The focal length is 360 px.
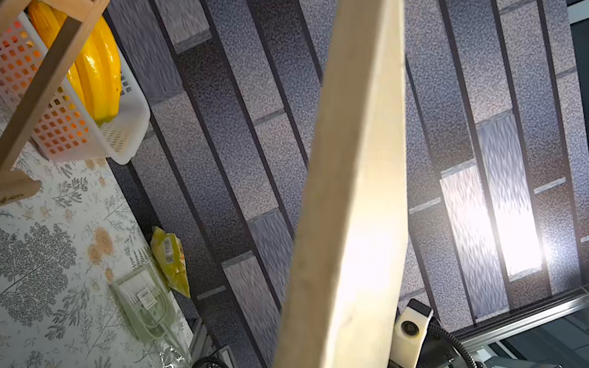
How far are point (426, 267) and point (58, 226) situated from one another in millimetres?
728

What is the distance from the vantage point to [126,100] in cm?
69.2

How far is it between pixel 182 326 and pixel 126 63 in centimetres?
49.6

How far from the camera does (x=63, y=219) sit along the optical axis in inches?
19.55

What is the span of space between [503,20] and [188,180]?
2.290ft

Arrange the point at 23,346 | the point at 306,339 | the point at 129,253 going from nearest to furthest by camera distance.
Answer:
the point at 306,339 < the point at 23,346 < the point at 129,253

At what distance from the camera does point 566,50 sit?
0.78 m

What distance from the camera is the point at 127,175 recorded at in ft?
2.54

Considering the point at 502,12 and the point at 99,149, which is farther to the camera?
the point at 502,12

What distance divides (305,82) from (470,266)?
0.53 m

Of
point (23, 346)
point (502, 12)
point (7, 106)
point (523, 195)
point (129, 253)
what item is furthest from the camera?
point (523, 195)

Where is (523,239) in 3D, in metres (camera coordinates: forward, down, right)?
(0.826, 0.120, 0.509)

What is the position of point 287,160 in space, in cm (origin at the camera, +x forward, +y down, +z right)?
(78.6, -4.3, -1.7)

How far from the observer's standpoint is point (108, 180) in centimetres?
67.2

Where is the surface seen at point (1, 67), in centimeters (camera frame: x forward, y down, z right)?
(45.0, -13.4, -36.6)

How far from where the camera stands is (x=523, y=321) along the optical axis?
82.3 centimetres

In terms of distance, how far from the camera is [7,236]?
39.0 cm

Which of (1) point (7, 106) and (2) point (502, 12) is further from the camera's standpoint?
(2) point (502, 12)

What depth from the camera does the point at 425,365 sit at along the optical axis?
1.456ft

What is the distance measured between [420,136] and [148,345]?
2.128 feet

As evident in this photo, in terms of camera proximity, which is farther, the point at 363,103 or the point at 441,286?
the point at 441,286

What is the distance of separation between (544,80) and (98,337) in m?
0.92

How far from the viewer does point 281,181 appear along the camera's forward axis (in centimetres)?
79.1
